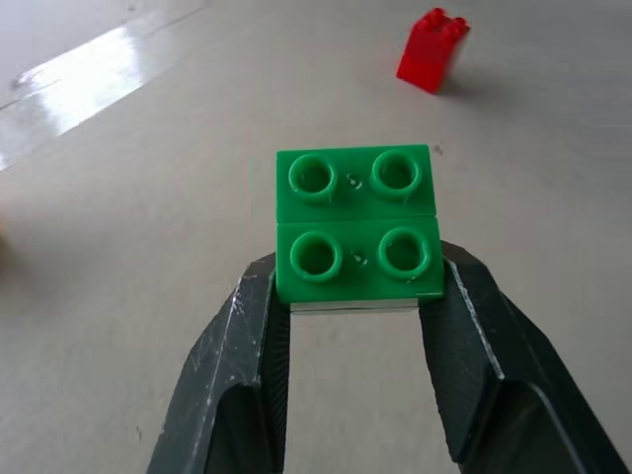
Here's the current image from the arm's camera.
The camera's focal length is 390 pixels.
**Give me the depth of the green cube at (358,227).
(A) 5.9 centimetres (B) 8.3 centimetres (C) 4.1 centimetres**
B

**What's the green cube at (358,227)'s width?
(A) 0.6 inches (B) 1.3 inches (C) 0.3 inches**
B

